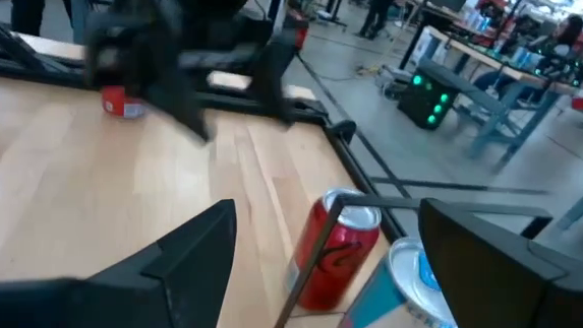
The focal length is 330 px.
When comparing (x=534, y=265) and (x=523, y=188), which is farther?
(x=523, y=188)

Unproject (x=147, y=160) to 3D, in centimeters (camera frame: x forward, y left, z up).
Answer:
(44.0, 19.3, 0.4)

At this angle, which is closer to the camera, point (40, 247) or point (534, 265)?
point (534, 265)

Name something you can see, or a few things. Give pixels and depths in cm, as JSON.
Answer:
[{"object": "red can", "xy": [337, 249], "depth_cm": 27.6}, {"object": "silver-blue can", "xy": [397, 294], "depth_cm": 15.8}]

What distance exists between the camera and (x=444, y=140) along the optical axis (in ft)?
10.737

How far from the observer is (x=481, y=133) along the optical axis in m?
3.227

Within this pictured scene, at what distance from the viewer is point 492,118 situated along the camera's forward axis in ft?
10.149

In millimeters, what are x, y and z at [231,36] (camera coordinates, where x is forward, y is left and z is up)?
(266, 49, 104)

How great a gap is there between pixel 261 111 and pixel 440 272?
571 mm

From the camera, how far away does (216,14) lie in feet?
0.842

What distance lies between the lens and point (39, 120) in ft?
1.447

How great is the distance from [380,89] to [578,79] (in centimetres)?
187.9

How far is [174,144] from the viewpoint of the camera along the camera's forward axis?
0.487 m

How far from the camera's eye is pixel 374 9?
4896 mm

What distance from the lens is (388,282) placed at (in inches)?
6.48

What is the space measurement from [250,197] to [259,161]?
8.8 cm

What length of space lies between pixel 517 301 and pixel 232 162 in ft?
1.469

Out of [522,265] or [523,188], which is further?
[523,188]
